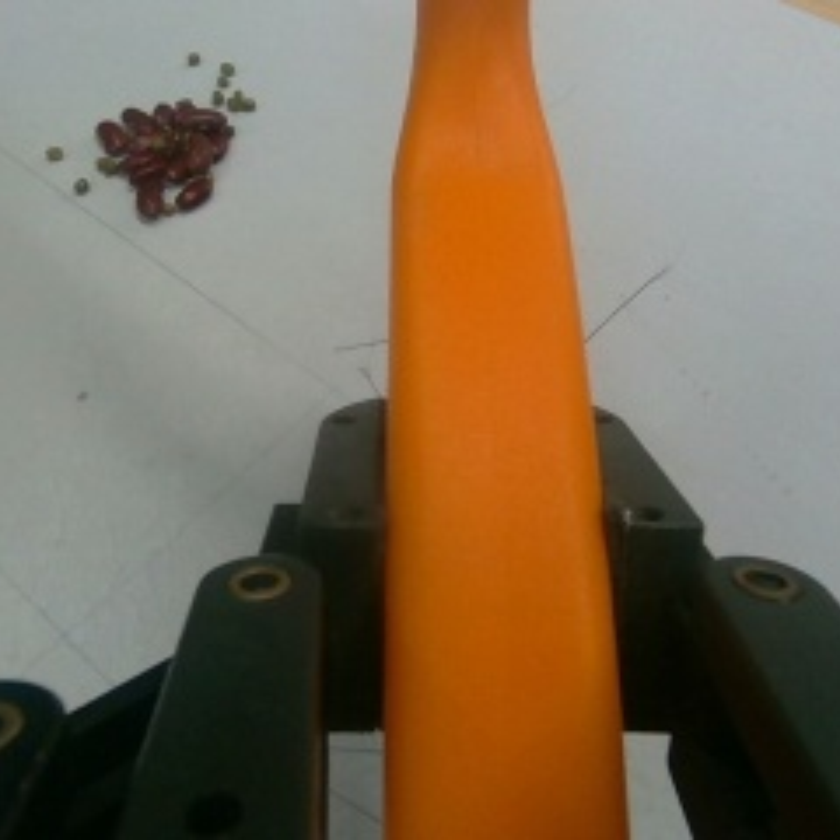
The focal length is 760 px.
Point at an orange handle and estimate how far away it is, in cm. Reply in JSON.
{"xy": [498, 670], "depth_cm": 7.2}
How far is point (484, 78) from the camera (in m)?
0.115
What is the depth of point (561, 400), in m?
0.086
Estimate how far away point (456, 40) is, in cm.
11.9
